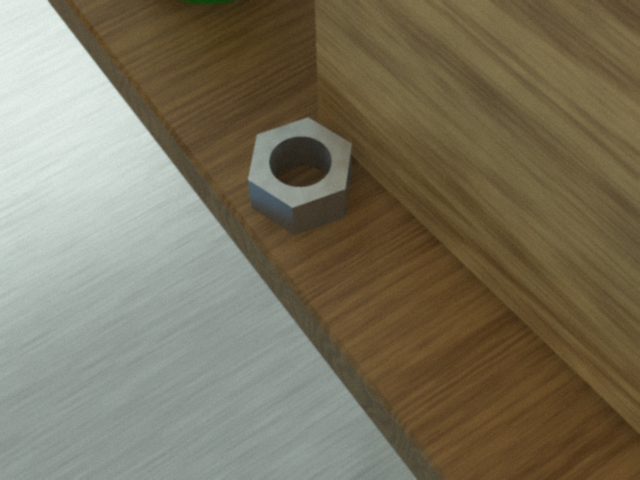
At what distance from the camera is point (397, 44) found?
15.70 inches

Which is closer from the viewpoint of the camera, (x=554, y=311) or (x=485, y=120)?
(x=485, y=120)

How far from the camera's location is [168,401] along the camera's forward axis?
3.895 feet

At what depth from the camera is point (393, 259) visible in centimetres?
46.0

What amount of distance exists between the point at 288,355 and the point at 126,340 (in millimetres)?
172

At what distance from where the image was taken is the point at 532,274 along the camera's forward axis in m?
0.414

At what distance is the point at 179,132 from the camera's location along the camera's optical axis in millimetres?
496

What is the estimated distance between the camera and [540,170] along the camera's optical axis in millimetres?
370

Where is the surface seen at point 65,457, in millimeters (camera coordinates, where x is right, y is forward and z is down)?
(-253, 1157, 216)

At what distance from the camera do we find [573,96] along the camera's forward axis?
33.2cm

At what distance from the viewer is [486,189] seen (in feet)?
1.331

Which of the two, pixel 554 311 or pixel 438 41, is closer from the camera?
pixel 438 41

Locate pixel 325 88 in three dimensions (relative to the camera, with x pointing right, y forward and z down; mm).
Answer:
(2, 467, -61)

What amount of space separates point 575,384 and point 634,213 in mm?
108

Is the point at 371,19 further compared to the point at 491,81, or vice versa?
the point at 371,19

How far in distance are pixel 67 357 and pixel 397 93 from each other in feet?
2.842

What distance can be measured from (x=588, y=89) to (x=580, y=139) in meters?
0.021
